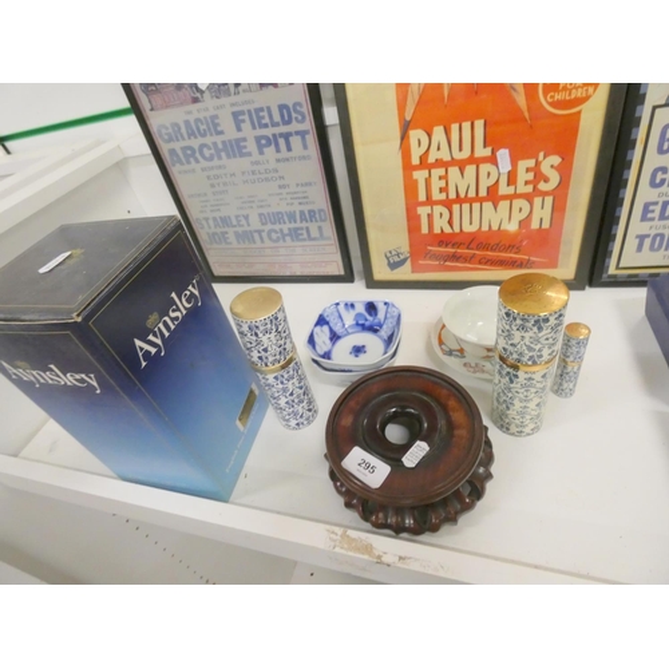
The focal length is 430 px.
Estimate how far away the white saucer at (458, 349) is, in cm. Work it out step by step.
Edge pixels: (430, 334), (493, 371)
True span ~ 9.6 cm
Apparent span = sqrt((493 - 430)**2 + (371 - 334)**2) = 73 px
Depth = focal length * true span / apparent span = 430 * 9.6 / 73 = 56.5 cm
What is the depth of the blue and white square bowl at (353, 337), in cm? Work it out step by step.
Edge pixels: (306, 338), (400, 338)
True span ~ 13.8 cm
Apparent span = 400 - 306 = 94 px
Depth = focal length * true span / apparent span = 430 * 13.8 / 94 = 63.1 cm
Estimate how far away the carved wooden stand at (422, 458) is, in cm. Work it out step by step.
Edge pixels: (324, 455), (493, 455)
True span ~ 17.7 cm
Apparent span = 493 - 324 = 169 px
Depth = focal length * true span / apparent span = 430 * 17.7 / 169 = 45.0 cm
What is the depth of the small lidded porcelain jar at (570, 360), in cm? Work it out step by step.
Edge pixels: (579, 322), (560, 397)
True span ~ 8.8 cm
Apparent span = sqrt((579 - 560)**2 + (397 - 322)**2) = 77 px
Depth = focal length * true span / apparent span = 430 * 8.8 / 77 = 49.1 cm
